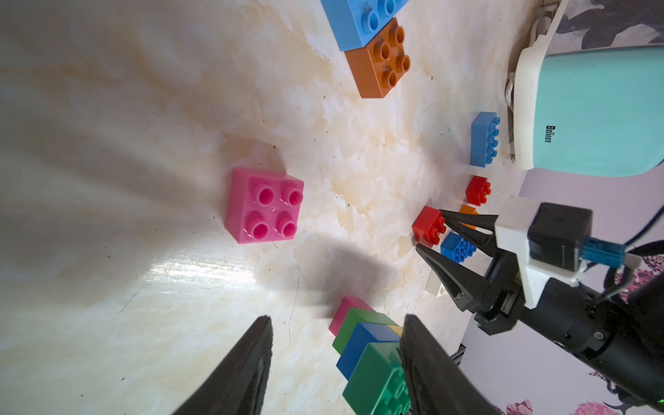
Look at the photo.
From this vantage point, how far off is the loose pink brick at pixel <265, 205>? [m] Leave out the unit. 0.107
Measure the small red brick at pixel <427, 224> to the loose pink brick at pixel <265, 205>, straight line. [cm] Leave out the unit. 21.0
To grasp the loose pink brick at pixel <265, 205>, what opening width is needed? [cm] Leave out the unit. 3.6
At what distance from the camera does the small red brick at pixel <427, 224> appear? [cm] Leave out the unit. 26.3
